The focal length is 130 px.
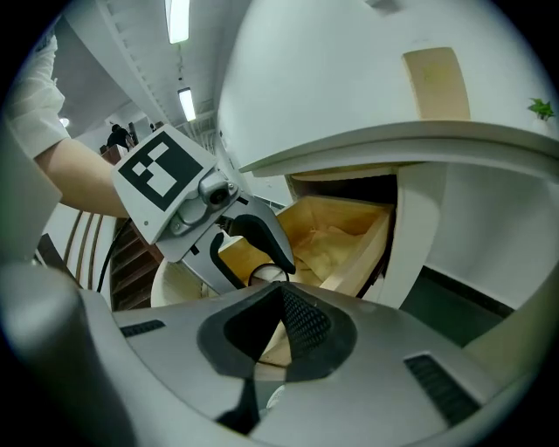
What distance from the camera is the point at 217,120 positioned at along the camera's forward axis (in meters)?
2.87

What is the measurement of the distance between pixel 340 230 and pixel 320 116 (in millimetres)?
752

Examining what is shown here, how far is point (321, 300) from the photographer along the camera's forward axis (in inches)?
2.94

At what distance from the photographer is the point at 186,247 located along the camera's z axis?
0.10m

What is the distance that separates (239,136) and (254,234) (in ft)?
8.21

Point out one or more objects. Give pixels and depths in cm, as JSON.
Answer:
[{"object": "compact", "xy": [265, 274], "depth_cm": 15.1}, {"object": "drawer", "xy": [349, 236], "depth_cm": 27.5}]

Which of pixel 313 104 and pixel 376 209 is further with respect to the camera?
pixel 313 104

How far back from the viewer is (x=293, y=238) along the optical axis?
0.35 meters

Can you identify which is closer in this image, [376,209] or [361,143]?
[361,143]

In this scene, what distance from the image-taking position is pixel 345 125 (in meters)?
0.57

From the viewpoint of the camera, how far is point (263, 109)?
3.628 ft

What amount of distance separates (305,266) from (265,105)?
1458 millimetres

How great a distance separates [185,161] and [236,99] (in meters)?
2.23

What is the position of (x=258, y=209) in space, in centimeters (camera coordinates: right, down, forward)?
(-2.7, -1.2, 15.2)

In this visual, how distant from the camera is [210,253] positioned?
117mm

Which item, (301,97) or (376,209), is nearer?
(376,209)

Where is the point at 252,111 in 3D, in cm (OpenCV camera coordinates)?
(-34.1, -126.4, 127.4)

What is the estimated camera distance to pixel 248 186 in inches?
129.22
